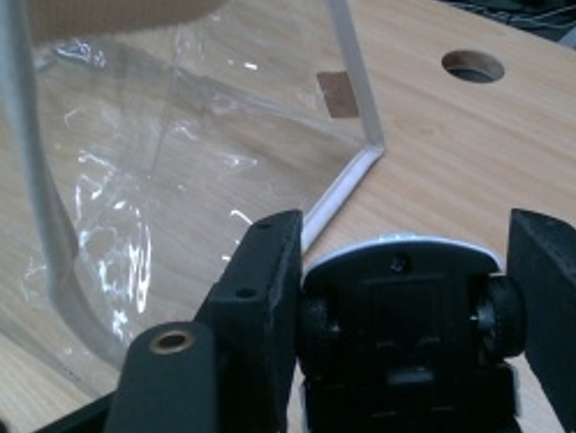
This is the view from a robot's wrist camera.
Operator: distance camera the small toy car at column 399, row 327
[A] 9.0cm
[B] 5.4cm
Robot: [A] 9.0cm
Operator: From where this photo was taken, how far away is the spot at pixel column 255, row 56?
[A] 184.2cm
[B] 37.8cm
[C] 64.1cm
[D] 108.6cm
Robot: [B] 37.8cm
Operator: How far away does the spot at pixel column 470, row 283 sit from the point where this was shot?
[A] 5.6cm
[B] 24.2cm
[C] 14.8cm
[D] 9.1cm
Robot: [D] 9.1cm
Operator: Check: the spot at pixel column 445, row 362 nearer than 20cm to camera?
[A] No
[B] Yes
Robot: [B] Yes
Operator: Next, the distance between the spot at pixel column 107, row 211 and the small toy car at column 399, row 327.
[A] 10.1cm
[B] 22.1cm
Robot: [B] 22.1cm
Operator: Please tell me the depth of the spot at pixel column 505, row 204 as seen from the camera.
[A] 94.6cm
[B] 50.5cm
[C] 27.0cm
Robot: [C] 27.0cm
